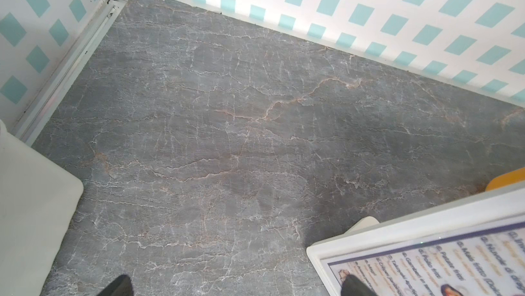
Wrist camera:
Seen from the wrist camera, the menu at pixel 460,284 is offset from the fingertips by 14.9 cm to the right.
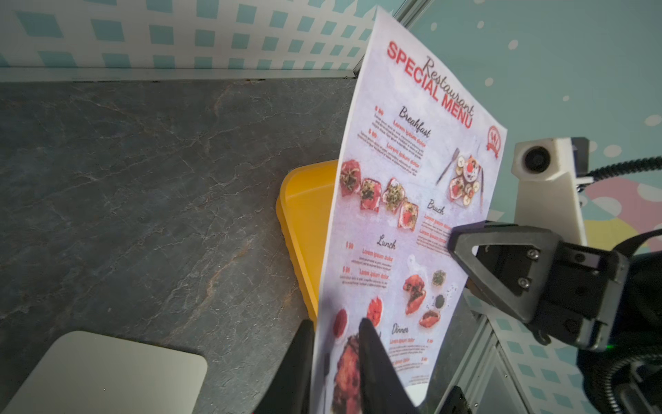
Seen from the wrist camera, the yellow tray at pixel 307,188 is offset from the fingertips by 4.9 cm to the left.
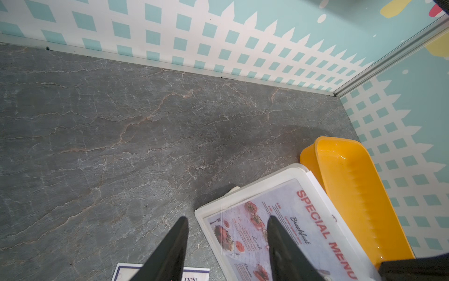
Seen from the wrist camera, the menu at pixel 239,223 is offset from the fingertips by 1.8 cm to the right.
